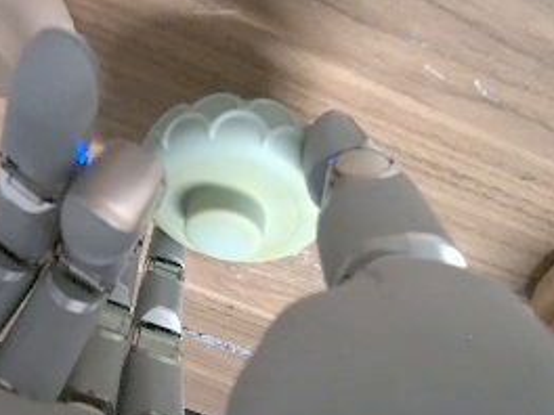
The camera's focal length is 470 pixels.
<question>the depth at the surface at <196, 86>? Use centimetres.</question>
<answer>Its depth is about 17.8 centimetres.</answer>
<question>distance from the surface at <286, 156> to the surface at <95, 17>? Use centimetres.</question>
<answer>~8.2 centimetres</answer>
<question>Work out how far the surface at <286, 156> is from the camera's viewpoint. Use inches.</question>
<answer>5.2 inches or so.</answer>
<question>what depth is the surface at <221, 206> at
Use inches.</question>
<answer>Depth: 5.3 inches.</answer>
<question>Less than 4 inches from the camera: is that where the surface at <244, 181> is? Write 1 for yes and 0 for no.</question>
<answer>0</answer>
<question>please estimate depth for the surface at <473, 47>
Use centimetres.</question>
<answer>It's about 16.3 centimetres away.</answer>
